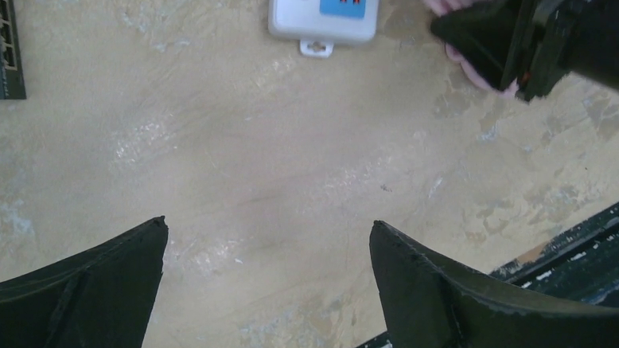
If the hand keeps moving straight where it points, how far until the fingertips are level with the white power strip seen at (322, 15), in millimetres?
162 millimetres
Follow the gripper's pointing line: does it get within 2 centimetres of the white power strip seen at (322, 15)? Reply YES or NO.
NO
